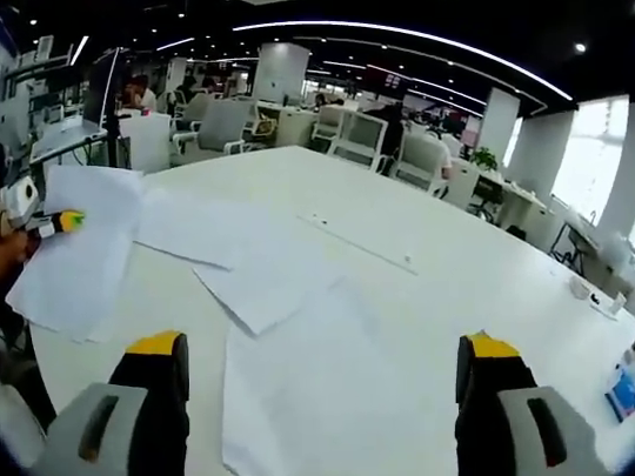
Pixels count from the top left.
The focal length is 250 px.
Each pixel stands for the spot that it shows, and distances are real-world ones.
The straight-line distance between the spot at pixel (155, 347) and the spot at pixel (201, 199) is 521 millimeters.
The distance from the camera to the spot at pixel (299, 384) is 232 millimeters.
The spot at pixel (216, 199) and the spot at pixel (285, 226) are 189 millimeters apart.
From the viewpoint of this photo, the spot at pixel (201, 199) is 530 millimeters away.
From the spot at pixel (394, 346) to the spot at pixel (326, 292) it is 129 millimeters.
